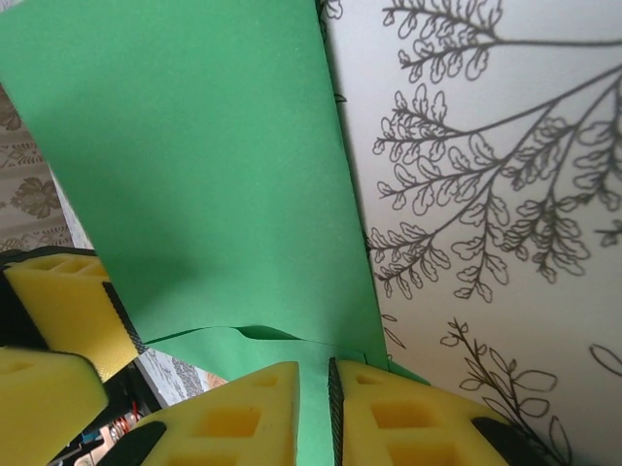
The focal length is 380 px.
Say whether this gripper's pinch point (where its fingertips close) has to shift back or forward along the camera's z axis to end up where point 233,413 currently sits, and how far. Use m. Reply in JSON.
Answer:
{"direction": "back", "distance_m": 0.023}

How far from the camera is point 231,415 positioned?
7.0 cm

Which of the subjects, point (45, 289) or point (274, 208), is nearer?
point (274, 208)

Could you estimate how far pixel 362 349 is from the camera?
8.5 cm

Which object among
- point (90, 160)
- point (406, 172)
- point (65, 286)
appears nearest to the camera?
point (406, 172)

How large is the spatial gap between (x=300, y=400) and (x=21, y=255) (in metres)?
0.126

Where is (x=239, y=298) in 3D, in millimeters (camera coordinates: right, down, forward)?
(-21, 19, 108)

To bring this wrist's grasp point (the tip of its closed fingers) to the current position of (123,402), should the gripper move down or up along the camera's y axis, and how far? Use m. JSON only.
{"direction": "down", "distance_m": 0.155}

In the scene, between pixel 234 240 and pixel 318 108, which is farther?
pixel 234 240

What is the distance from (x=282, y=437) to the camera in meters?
0.059

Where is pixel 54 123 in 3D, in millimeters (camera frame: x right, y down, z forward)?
(-72, -30, 104)

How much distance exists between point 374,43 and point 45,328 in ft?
0.484

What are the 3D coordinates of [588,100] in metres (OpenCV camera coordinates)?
(0.031, -0.015, 0.042)

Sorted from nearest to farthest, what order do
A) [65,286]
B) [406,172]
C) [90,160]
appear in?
[406,172] < [90,160] < [65,286]

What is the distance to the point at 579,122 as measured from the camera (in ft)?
0.142

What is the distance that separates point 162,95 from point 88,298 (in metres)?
0.081

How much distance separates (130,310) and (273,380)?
0.074 metres

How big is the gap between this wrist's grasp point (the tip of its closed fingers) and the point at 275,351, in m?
0.018

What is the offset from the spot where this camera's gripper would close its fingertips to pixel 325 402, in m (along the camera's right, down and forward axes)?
(0.002, 0.010, 0.009)

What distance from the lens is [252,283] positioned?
0.101 m

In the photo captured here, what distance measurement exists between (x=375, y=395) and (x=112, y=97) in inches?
3.68

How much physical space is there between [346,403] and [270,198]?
0.045m

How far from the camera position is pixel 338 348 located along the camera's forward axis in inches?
3.54

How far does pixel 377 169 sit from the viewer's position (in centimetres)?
6.9

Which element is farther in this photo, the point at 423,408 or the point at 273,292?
the point at 273,292

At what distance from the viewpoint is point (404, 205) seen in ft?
0.217

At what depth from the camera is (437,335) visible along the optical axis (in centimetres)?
6.9
